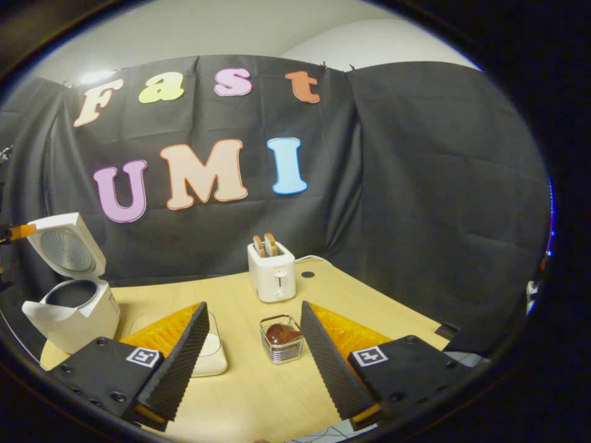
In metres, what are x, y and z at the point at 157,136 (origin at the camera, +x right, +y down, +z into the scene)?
(-0.566, -0.428, 0.617)

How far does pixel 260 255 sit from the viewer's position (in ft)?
2.019

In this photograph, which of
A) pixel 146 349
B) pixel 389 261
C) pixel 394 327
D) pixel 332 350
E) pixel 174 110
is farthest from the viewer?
pixel 389 261

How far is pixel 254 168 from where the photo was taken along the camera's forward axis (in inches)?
33.38

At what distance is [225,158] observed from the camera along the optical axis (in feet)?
2.577

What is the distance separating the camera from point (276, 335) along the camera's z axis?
33.7cm

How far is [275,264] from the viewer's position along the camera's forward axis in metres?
0.554

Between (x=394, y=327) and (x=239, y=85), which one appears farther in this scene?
(x=239, y=85)

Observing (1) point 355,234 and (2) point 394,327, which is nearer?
(2) point 394,327

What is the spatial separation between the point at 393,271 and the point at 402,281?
8.7 centimetres

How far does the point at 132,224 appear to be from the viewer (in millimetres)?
645

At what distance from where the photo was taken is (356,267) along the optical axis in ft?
3.593

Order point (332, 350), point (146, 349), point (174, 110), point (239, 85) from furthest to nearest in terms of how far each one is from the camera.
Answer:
point (239, 85)
point (174, 110)
point (332, 350)
point (146, 349)

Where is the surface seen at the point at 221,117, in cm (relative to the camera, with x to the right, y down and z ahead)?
(-31.1, -55.1, 74.7)

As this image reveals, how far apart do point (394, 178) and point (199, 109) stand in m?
1.029

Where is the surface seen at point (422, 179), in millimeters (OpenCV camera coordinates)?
(640, -231, 813)

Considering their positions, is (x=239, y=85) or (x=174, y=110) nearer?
(x=174, y=110)

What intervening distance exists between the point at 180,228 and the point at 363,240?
96.3 centimetres

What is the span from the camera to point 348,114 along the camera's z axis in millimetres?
994

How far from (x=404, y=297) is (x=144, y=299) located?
3.982ft

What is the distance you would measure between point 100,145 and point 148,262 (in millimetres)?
689

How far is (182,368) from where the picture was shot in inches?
2.35

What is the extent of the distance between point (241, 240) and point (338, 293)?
1.656 ft
